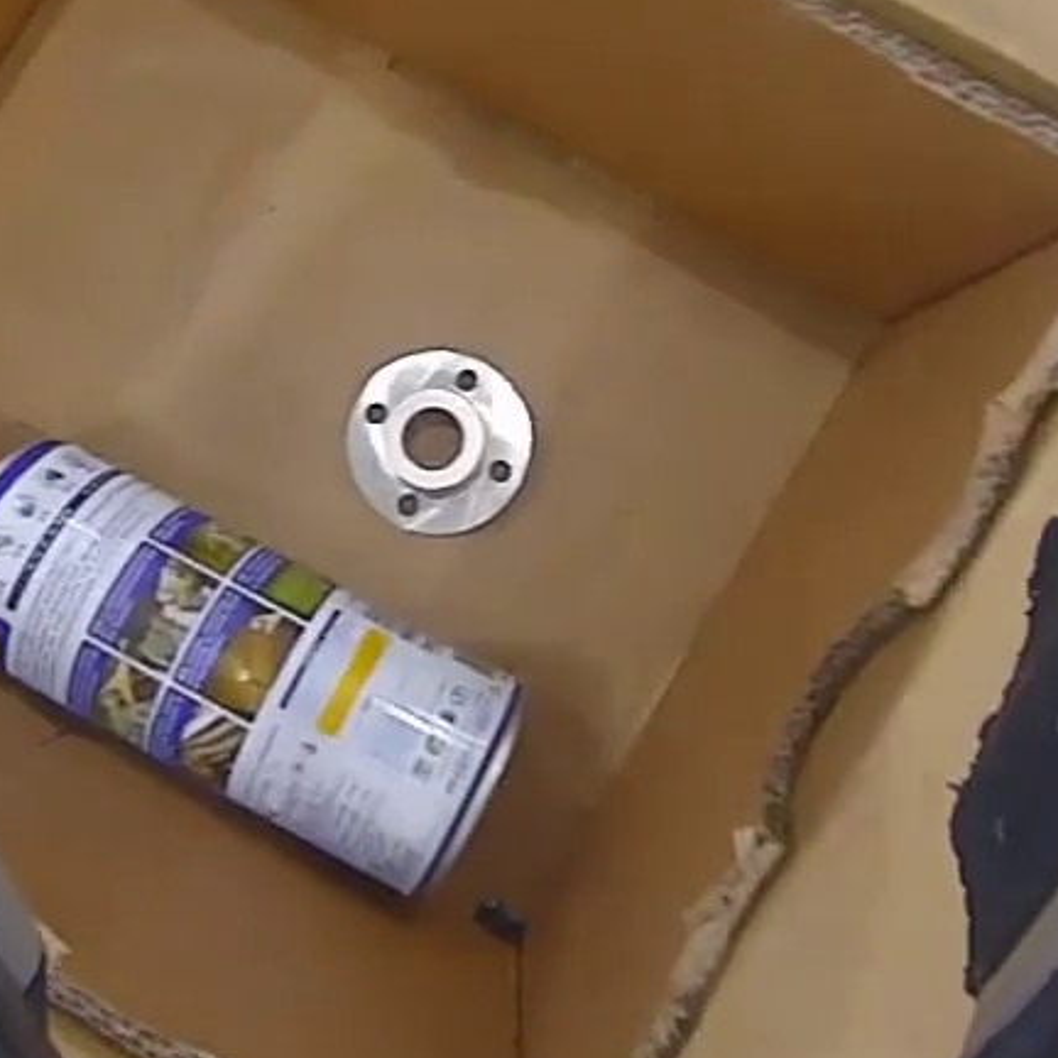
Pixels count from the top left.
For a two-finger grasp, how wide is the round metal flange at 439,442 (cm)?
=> 5.8 cm
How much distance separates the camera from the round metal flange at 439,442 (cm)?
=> 35.9 cm
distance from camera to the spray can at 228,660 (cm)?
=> 29.5 cm
